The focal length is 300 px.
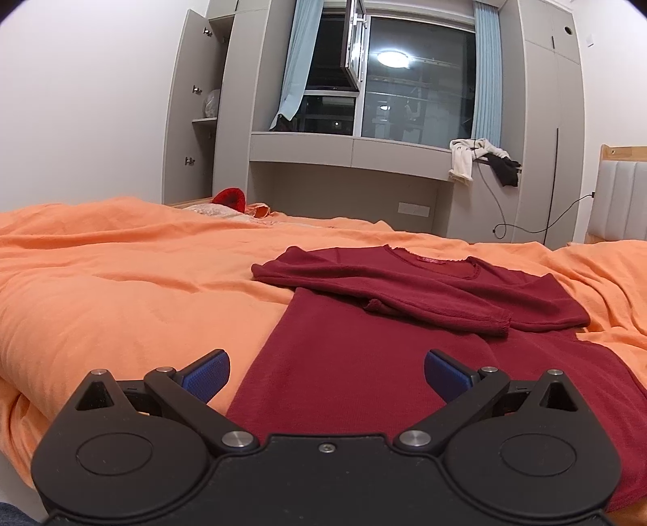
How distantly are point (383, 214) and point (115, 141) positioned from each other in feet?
6.620

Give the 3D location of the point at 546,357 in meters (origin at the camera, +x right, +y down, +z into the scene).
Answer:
(0.204, 0.073, 0.220)

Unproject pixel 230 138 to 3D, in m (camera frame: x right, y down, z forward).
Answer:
(-0.671, -0.973, 1.866)

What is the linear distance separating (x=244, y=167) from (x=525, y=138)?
192.2cm

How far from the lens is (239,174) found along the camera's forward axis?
1943 millimetres

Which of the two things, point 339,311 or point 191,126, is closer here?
point 339,311

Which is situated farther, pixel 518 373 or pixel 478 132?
pixel 478 132

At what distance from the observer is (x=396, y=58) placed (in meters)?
2.190

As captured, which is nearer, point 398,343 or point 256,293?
point 398,343

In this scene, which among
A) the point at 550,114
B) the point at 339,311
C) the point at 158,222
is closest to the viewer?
the point at 339,311

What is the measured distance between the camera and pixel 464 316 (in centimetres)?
28.7

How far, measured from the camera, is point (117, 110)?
1222 mm

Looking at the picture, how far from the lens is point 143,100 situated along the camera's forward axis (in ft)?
4.558

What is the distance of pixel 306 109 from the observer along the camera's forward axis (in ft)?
7.870

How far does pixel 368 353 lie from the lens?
22.5 centimetres

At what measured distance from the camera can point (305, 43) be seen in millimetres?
1915

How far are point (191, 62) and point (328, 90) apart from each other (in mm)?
1178

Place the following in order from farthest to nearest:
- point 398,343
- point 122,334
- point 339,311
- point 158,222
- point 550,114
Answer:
point 550,114 > point 158,222 > point 339,311 > point 398,343 > point 122,334

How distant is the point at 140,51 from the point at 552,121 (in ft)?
8.885

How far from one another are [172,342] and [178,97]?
219.6 centimetres

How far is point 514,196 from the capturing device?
5.476 feet

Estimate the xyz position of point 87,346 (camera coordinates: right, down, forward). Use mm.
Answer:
(-179, 51, 169)

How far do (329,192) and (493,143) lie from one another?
4.637ft
